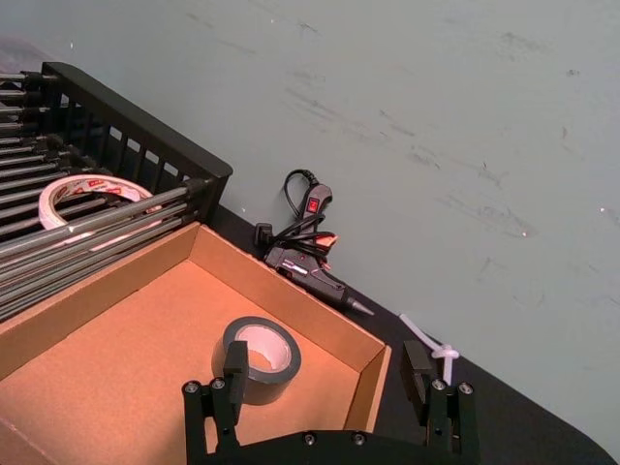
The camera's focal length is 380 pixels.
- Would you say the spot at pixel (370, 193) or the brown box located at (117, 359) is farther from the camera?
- The spot at pixel (370, 193)
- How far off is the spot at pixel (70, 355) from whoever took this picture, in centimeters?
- 23.3 centimeters
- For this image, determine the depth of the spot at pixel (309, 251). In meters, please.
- 0.374 meters
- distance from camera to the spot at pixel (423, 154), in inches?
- 14.1 inches
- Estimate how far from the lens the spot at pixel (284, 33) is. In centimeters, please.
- 36.9 centimeters
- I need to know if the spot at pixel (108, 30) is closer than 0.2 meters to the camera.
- No
